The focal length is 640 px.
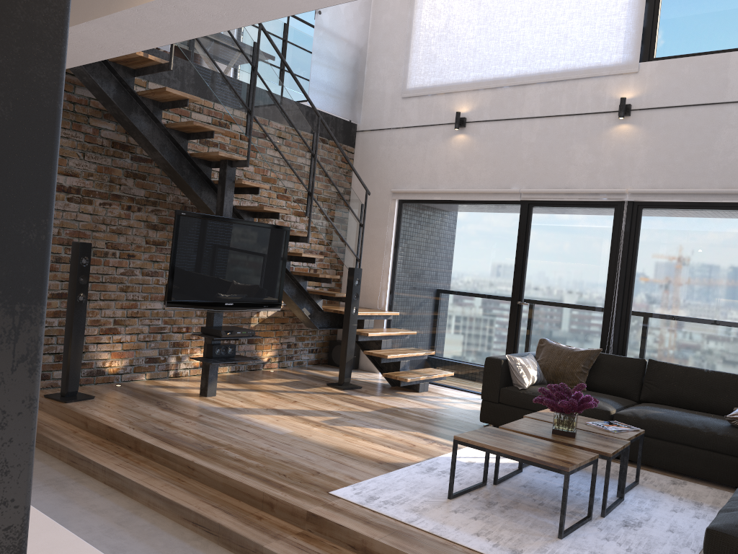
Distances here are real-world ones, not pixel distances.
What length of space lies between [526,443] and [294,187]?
325cm

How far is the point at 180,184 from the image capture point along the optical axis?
17.8 feet

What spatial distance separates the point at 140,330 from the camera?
5.76 m

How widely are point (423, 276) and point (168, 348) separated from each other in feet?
9.42

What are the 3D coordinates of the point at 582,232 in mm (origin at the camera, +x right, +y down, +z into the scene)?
(2055, -521, 6145)

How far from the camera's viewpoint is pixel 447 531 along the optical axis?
3034 millimetres

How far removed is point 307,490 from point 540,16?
5228 mm

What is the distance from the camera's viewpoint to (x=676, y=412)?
4679 millimetres

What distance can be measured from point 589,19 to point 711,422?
12.7ft

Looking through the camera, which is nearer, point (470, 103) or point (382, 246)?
point (470, 103)

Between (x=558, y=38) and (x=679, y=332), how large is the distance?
3.04m

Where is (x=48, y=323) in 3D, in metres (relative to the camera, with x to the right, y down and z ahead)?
(-2.56, 0.29, 5.10)

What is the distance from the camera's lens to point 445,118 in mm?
7044

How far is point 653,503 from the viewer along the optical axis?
3.74 metres

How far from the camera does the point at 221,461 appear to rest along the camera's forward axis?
377cm

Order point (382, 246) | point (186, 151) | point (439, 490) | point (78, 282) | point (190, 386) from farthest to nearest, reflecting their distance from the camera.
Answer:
1. point (382, 246)
2. point (190, 386)
3. point (186, 151)
4. point (78, 282)
5. point (439, 490)

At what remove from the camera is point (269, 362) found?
23.1 ft

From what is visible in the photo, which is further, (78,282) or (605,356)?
(605,356)

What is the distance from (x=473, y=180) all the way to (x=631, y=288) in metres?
1.98

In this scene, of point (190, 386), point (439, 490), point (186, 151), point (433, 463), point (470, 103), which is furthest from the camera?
point (470, 103)

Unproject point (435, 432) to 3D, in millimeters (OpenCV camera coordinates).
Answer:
(516, 1126, 4945)

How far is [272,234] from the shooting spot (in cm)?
560

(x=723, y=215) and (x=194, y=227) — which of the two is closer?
(x=194, y=227)
